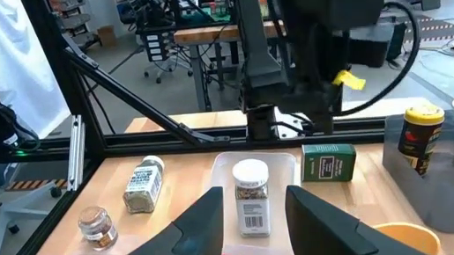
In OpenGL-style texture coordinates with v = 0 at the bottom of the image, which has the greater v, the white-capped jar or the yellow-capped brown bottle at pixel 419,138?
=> the yellow-capped brown bottle
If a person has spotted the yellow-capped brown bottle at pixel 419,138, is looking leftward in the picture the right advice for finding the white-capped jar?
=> yes
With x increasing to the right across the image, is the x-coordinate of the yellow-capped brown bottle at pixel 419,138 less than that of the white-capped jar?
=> no
